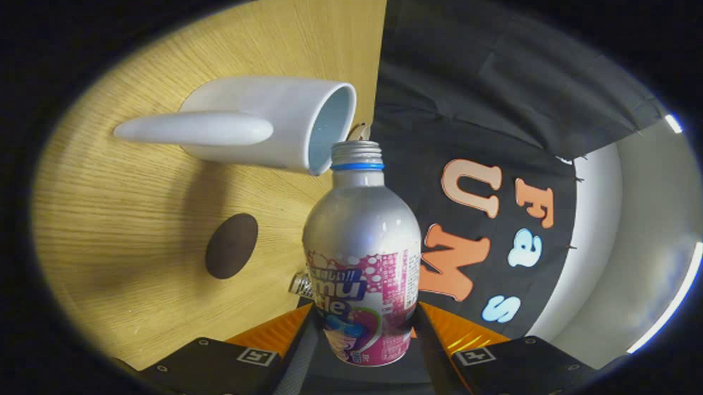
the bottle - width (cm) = 5.9
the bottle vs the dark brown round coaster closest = bottle
